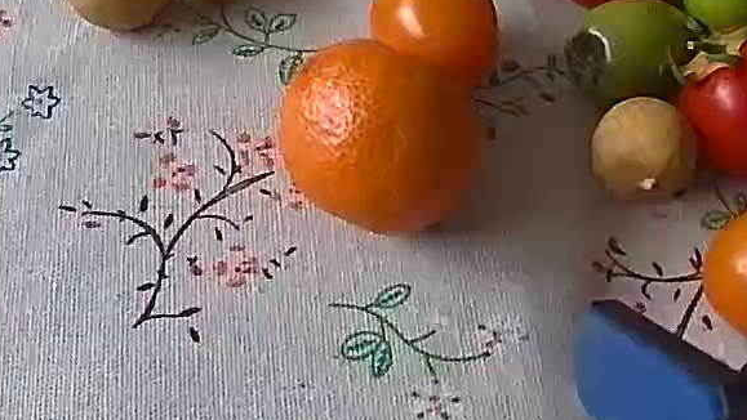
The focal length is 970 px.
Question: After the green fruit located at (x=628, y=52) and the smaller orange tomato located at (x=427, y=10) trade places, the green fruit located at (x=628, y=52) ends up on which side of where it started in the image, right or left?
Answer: Left

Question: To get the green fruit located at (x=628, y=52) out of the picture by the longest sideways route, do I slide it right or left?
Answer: Left

